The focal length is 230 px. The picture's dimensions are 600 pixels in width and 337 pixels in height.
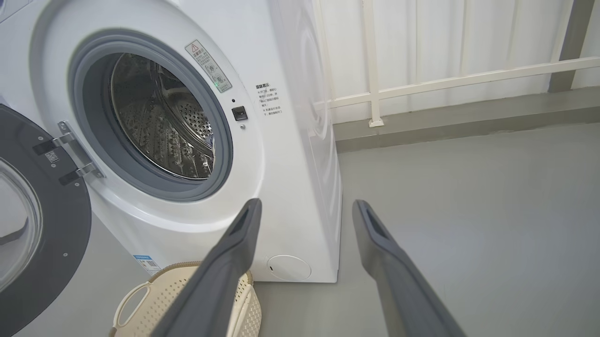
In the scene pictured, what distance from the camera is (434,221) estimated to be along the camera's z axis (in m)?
0.659

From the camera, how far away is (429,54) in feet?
3.346

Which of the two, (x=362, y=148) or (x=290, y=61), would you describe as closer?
(x=290, y=61)

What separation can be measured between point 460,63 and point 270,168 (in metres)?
1.100

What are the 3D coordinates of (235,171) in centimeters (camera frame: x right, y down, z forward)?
(-12.3, 0.6, 44.0)

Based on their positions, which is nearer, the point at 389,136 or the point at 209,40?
the point at 209,40

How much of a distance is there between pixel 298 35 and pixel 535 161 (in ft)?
3.064

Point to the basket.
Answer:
(135, 299)

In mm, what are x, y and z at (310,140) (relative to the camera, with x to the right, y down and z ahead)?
(19, -49, 406)

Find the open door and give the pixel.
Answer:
(42, 233)

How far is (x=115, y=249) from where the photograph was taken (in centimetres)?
87.2

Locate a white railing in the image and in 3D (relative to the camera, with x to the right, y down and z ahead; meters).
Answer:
(422, 84), at (0.572, -0.395, 1.067)

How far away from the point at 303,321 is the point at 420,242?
1.176 feet

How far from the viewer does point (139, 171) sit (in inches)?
20.06

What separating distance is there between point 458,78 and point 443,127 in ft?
0.787

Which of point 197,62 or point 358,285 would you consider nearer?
point 197,62

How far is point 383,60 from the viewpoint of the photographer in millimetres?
1053

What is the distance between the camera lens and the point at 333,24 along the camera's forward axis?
39.24 inches

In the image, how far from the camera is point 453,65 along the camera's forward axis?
1026 mm

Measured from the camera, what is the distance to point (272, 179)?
16.16 inches
